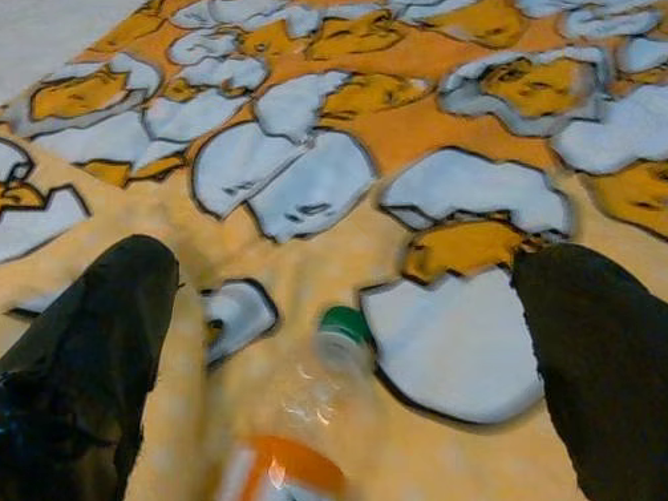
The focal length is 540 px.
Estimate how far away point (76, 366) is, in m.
0.066
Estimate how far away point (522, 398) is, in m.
0.254
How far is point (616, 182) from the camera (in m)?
0.377
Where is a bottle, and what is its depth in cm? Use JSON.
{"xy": [287, 463], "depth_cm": 20.4}
